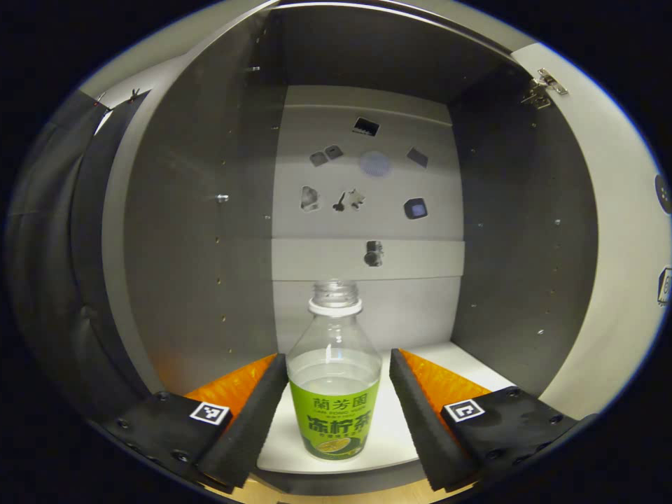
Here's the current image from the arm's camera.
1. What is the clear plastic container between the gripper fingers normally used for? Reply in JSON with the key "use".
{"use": "holding a drink"}
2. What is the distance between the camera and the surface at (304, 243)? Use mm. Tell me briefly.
336mm from the camera.
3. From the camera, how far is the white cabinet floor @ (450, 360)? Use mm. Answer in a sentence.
That's 312mm.
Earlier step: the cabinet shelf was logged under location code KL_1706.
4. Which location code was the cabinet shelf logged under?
The cabinet shelf was logged under location code KL_1706.
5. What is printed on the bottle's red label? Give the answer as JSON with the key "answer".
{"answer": "The bottle's label is green, not red; it has Chinese characters and a picture of a lemon printed on it."}
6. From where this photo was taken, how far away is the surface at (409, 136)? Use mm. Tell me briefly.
Maybe 358mm.
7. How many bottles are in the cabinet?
Just one bottle
